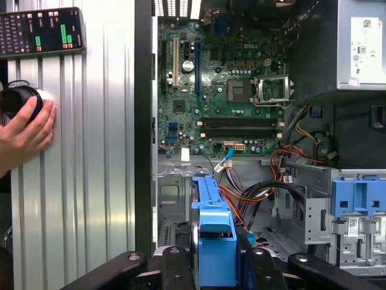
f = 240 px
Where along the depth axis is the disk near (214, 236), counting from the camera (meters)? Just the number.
0.133
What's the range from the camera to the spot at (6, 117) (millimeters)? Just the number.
392
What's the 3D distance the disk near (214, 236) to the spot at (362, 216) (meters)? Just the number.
0.280
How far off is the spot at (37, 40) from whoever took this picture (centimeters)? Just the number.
42.5
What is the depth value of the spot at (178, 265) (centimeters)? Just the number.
9.7
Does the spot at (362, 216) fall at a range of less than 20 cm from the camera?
Nope
